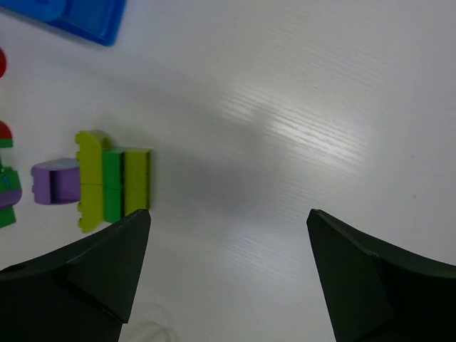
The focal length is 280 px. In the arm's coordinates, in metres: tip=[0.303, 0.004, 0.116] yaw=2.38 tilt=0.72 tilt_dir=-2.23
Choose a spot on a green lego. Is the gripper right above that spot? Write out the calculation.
Green lego: at (7, 214)
Going straight down, the gripper lands at: (241, 177)
Offset right in the image ≈ -0.248 m
Offset up in the image ≈ -0.039 m
Image right, in the arm's axes = (cos(yaw), sin(yaw)) = (cos(2.38), sin(2.38)) = (-0.724, 0.690)
Image up, in the arm's axes = (-sin(yaw), cos(yaw)) = (-0.690, -0.724)
Move = offset right × image right + offset up × image up = -0.248 × (-0.724, 0.690) + (-0.039) × (-0.690, -0.724) = (0.206, -0.143) m
Goal = tip + move = (0.303, 0.004) + (0.206, -0.143) = (0.509, -0.139) m
Distance to move = √(0.206² + (-0.143)²) = 0.251 m
Lined up (within 0.02 m)? 0.251 ≥ 0.02, so no
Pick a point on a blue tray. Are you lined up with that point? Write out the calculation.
Blue tray: at (94, 21)
Going straight down, the gripper lands at: (241, 177)
Offset right in the image ≈ -0.116 m
Offset up in the image ≈ 0.134 m
Image right, in the arm's axes = (cos(yaw), sin(yaw)) = (cos(2.38), sin(2.38)) = (-0.724, 0.690)
Image up, in the arm's axes = (-sin(yaw), cos(yaw)) = (-0.690, -0.724)
Move = offset right × image right + offset up × image up = -0.116 × (-0.724, 0.690) + 0.134 × (-0.690, -0.724) = (-0.008, -0.177) m
Goal = tip + move = (0.303, 0.004) + (-0.008, -0.177) = (0.295, -0.173) m
Distance to move = √((-0.008)² + (-0.177)²) = 0.177 m
Lined up (within 0.02 m)? 0.177 ≥ 0.02, so no
